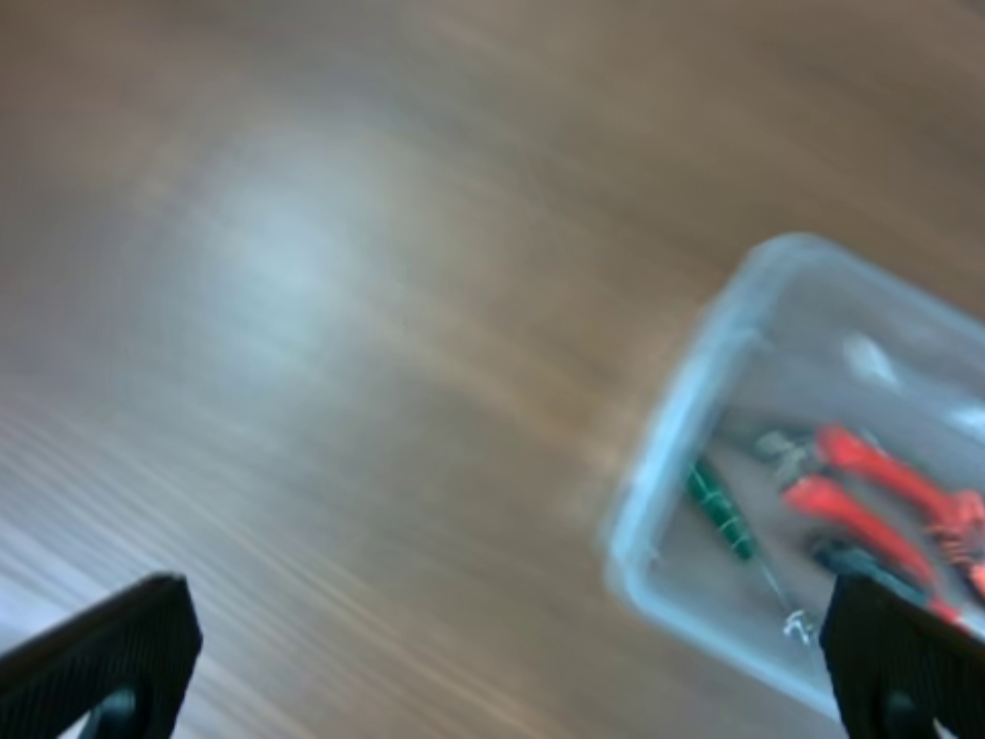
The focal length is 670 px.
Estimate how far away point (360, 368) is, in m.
0.377
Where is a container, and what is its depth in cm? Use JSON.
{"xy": [828, 345], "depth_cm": 39.8}
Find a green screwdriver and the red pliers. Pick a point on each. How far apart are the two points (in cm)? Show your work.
Green screwdriver: at (704, 483), depth ~ 38.4 cm
Red pliers: at (813, 454), depth ~ 39.1 cm
Gap across the image ~ 6.8 cm
Depth gap = 39.1 - 38.4 = 0.7 cm
Straight-line distance = sqrt(gap across the image**2 + depth gap**2) = sqrt(6.8**2 + 0.7**2) = 6.8 cm
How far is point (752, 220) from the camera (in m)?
0.403
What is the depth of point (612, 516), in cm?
37.8
